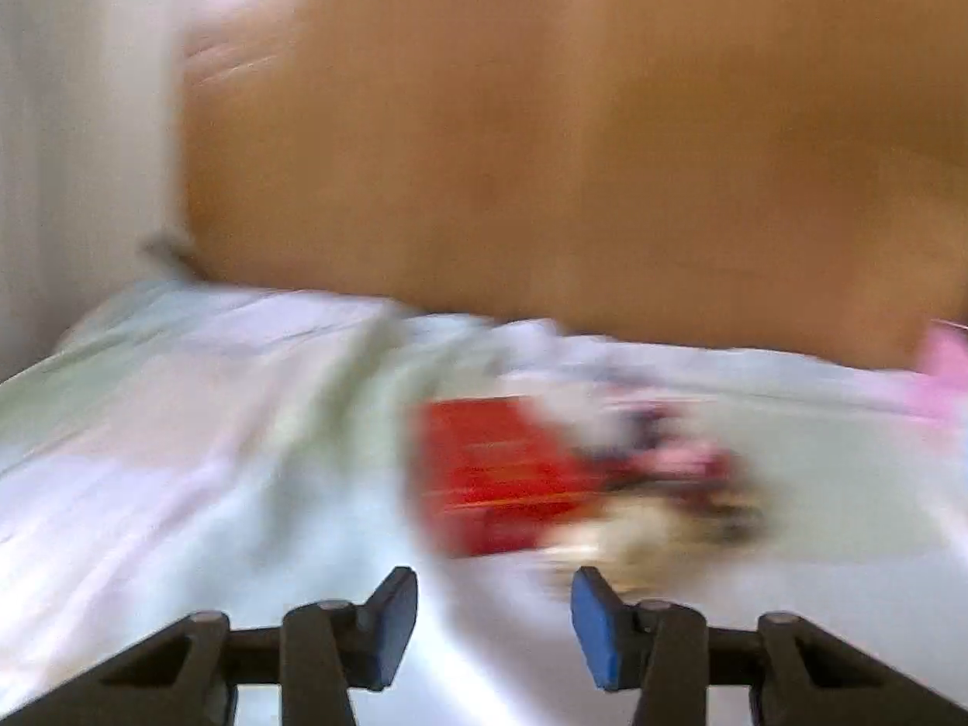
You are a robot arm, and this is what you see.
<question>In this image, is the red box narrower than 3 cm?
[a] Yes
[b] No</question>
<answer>b</answer>
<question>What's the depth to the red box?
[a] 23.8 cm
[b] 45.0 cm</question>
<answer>a</answer>
